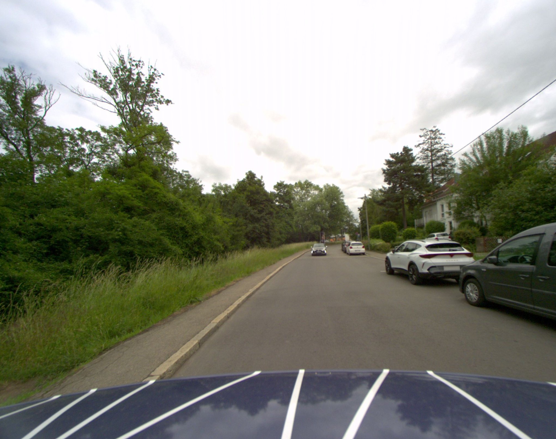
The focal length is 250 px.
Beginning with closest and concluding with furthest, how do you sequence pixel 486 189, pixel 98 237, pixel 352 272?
pixel 98 237 < pixel 352 272 < pixel 486 189

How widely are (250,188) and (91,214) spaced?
66.1ft

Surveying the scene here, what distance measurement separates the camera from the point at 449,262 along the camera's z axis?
22.4ft

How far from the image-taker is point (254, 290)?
8.48m

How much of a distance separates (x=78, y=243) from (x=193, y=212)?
5746 mm

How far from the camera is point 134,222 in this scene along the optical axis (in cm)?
1143

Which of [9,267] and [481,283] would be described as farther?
[9,267]

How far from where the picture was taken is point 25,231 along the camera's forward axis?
9.11 m

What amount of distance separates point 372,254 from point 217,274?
1871 cm

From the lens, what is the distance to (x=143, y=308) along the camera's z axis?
6.17 m

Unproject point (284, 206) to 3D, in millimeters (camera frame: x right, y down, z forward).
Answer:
(1496, -2470, 49323)

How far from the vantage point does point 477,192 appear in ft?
78.0

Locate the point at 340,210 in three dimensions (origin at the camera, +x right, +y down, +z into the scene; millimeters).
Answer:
(18525, -2471, 71819)

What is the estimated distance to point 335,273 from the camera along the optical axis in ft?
38.2

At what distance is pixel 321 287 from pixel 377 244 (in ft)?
66.9

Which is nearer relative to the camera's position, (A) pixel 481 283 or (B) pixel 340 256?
(A) pixel 481 283

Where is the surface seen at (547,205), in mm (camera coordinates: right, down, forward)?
(10707, -564, 8944)

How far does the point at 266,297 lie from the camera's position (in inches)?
297

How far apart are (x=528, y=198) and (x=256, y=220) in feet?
78.9

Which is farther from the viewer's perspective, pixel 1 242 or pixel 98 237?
pixel 98 237

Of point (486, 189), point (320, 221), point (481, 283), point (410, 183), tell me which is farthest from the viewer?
point (320, 221)

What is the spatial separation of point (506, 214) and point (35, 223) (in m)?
18.1

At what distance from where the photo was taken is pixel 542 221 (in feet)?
28.3
